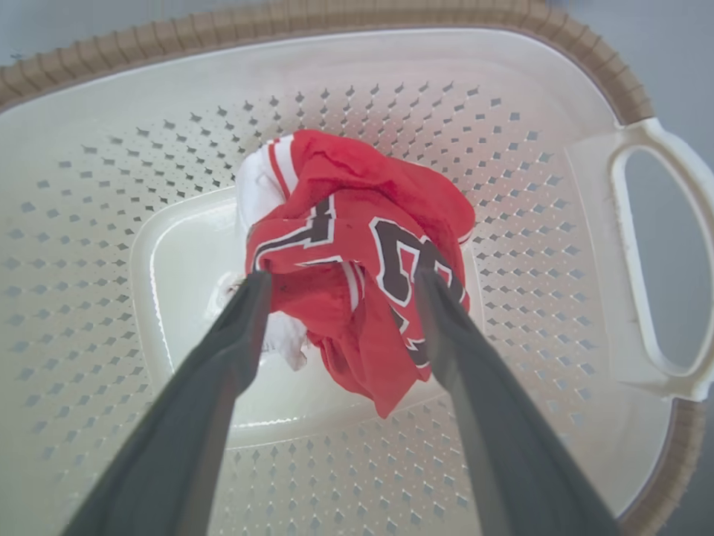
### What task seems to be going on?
The gripper seems to be reaching into a basket to pick up clothing.

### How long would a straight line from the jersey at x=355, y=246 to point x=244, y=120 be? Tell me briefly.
Best guess: 9.4 cm.

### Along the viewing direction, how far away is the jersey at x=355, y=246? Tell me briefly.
The camera is 16.9 cm from the jersey at x=355, y=246.

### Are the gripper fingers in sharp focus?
No, the gripper fingers look blurry.

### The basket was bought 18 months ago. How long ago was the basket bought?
18 months ago

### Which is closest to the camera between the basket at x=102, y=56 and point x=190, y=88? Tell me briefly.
Going with the basket at x=102, y=56.

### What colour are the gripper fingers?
The gripper fingers are grey.

